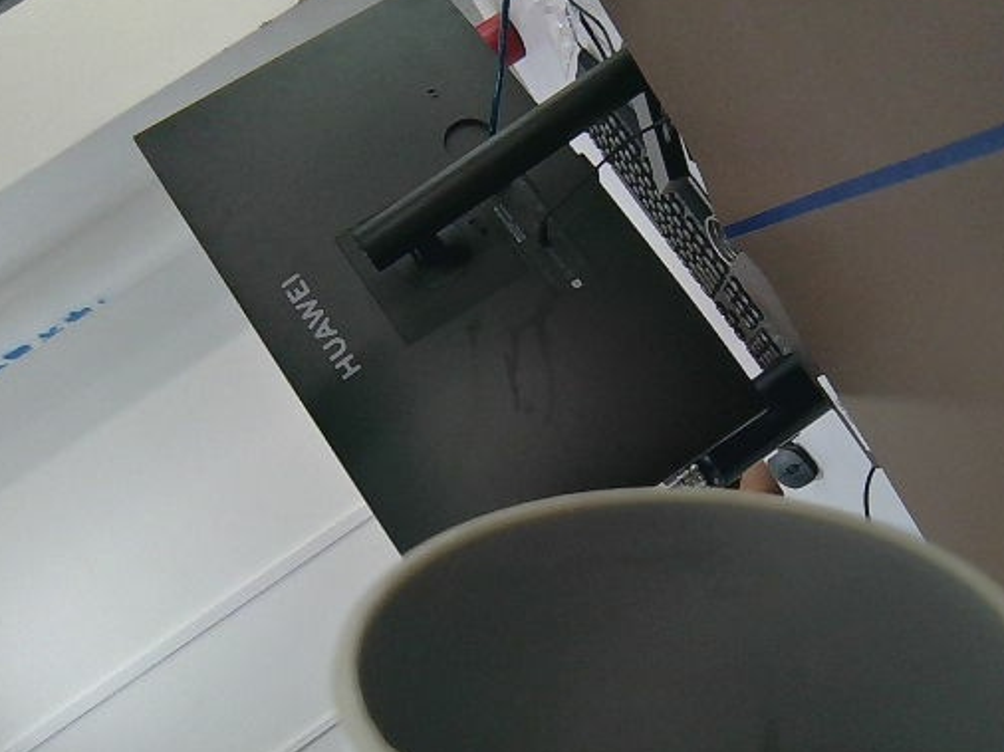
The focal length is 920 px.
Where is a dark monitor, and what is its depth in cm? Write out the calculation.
Pixel: (499, 368)
Endpoints: (290, 379), (592, 185)
Span in pixels = sqrt((592 - 290)^2 + (379 - 185)^2) = 359 px
Actual span: about 30.7 cm
Depth = focal length * actual span / span in pixels = 920 * 30.7 / 359 = 78.7 cm
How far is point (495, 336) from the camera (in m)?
0.763
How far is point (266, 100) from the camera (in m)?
0.841
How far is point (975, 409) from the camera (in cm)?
53.5
